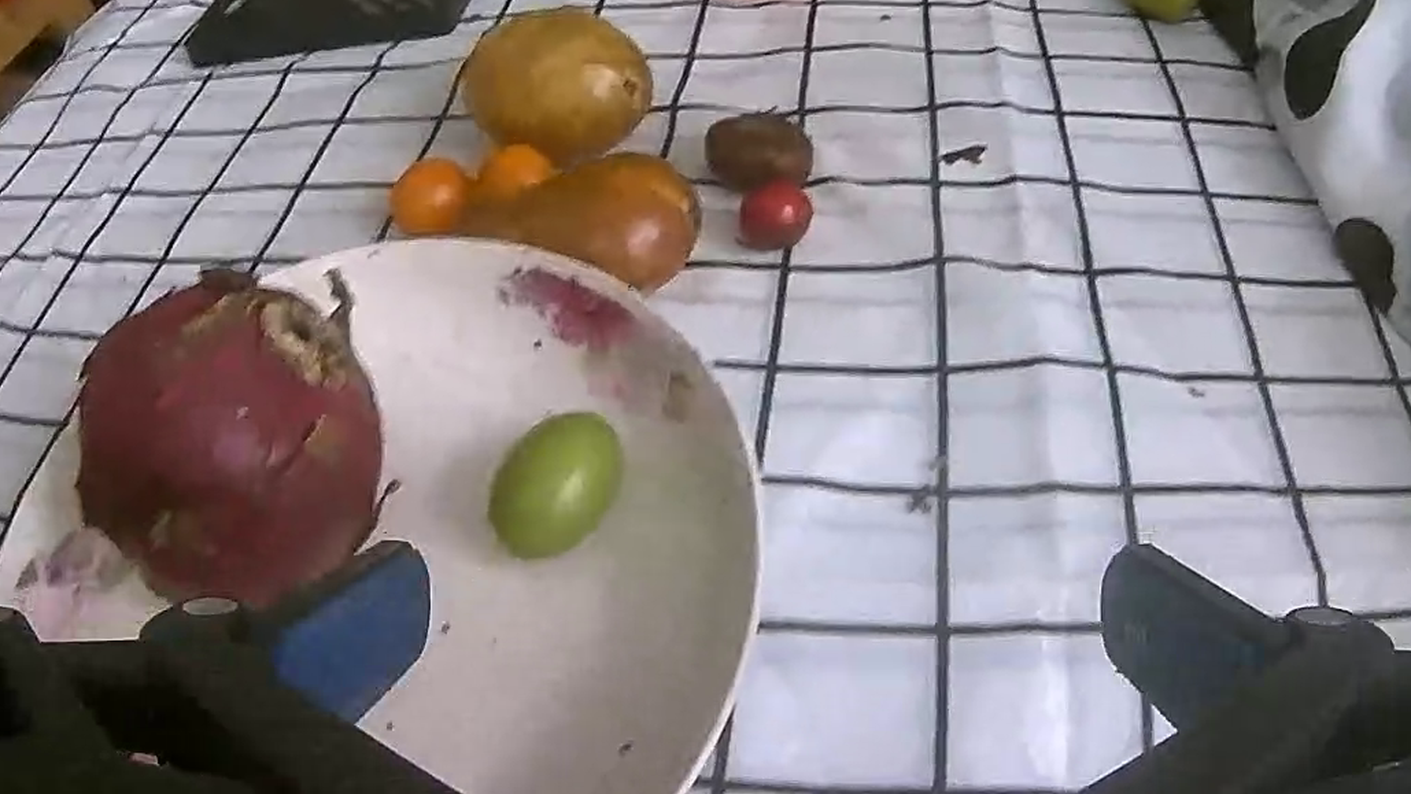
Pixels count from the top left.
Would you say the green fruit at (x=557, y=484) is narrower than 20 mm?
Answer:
No.
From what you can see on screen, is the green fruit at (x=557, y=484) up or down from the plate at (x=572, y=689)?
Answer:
Up.
